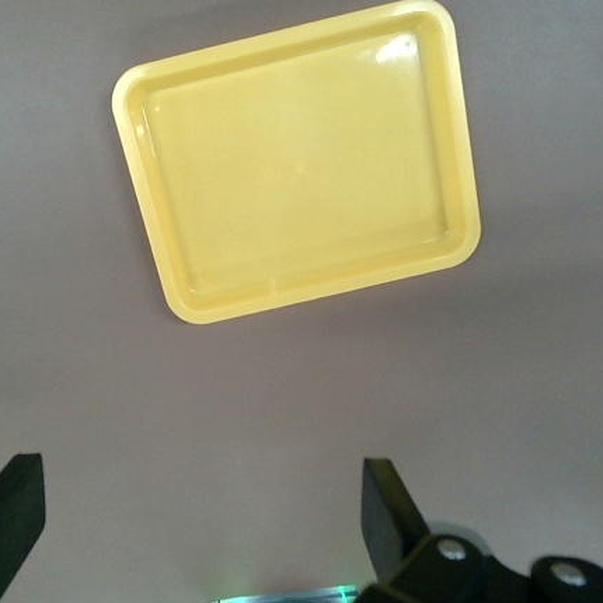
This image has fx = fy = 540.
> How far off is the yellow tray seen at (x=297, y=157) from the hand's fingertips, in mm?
435 millimetres
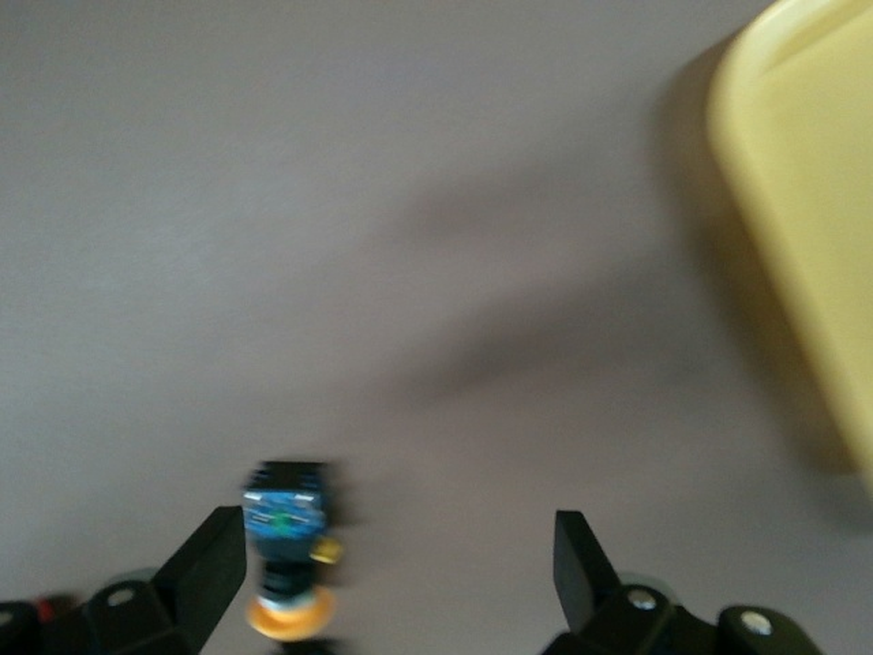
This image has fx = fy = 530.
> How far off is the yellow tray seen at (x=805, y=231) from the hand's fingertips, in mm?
221 millimetres
